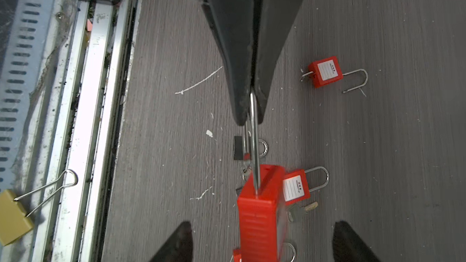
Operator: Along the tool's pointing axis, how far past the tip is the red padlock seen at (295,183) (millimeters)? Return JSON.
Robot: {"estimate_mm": 186}
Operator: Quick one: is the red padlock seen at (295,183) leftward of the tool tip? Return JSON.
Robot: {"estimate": false}
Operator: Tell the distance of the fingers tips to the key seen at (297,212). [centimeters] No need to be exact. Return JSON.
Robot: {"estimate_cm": 28}
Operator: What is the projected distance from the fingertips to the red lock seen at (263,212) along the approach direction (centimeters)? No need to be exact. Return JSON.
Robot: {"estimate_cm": 2}
